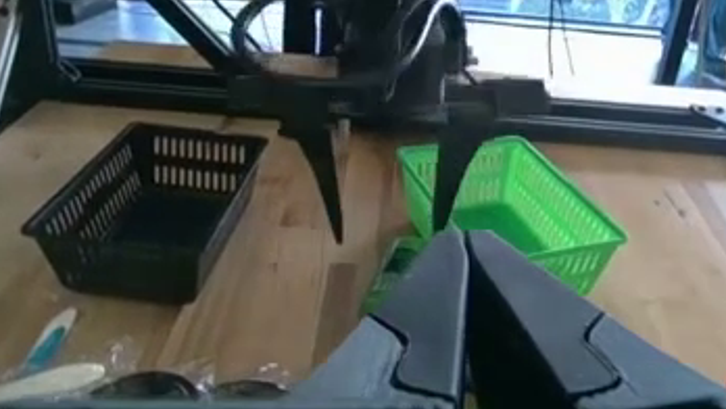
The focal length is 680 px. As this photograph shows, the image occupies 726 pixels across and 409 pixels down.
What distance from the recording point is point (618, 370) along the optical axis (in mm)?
62

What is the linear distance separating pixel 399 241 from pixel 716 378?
0.23 m

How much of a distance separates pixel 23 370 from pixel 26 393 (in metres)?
0.02

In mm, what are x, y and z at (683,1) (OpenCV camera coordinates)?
(1214, -767, 2406)

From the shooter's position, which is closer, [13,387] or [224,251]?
[13,387]

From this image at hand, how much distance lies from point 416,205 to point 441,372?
44.2 centimetres

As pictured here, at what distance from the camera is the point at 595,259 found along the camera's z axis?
0.44 meters

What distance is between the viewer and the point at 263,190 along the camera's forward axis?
56.1cm

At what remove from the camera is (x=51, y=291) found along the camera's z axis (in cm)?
44.5

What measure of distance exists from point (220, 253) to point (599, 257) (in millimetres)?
255

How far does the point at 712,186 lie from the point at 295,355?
0.43 metres

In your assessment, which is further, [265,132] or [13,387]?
[265,132]

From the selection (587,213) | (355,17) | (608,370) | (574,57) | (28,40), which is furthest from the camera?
(574,57)

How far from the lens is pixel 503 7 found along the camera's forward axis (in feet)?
11.18

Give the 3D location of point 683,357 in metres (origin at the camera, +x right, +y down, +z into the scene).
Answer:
(0.203, 0.097, 0.423)

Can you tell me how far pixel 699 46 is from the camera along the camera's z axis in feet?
8.34

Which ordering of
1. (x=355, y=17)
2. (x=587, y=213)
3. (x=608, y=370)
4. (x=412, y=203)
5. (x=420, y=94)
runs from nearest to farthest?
1. (x=608, y=370)
2. (x=355, y=17)
3. (x=420, y=94)
4. (x=587, y=213)
5. (x=412, y=203)

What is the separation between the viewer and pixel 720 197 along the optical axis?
595 millimetres

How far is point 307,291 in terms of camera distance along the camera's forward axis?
18.07 inches

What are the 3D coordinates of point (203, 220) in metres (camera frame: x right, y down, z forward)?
(-0.119, 0.010, 0.520)

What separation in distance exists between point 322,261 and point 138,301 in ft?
0.40

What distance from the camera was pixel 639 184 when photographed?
605 millimetres

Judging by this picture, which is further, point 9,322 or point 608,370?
point 9,322
